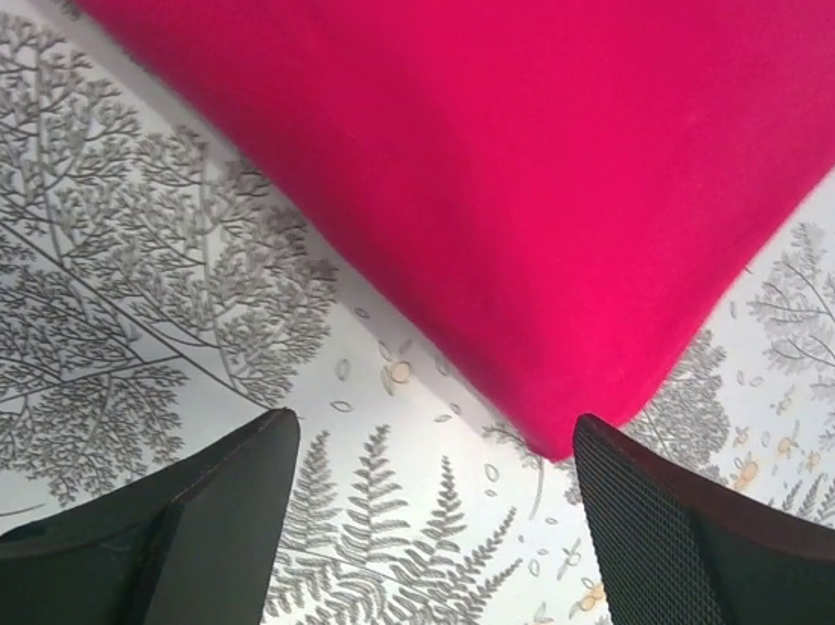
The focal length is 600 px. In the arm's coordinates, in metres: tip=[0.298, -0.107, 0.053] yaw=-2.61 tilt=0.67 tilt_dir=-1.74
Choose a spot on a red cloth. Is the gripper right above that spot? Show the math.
Red cloth: pixel (549, 168)
Spot straight below the gripper: (370, 369)
Error right in the image: about 0.046 m
Error up in the image: about 0.059 m
Image right, in the arm's axes = (cos(yaw), sin(yaw)) = (cos(-2.61), sin(-2.61)) = (-0.862, -0.507)
Image up, in the arm's axes = (-sin(yaw), cos(yaw)) = (0.507, -0.862)
Move = error right * image right + error up * image up = 0.046 * (-0.862, -0.507) + 0.059 * (0.507, -0.862) = (-0.010, -0.074) m
New position = tip + move = (0.298, -0.107) + (-0.010, -0.074) = (0.288, -0.181) m
Distance to move = sqrt((-0.010)^2 + (-0.074)^2) = 0.075 m
Lined up (within 0.02 m)? 0.075 >= 0.02, so no
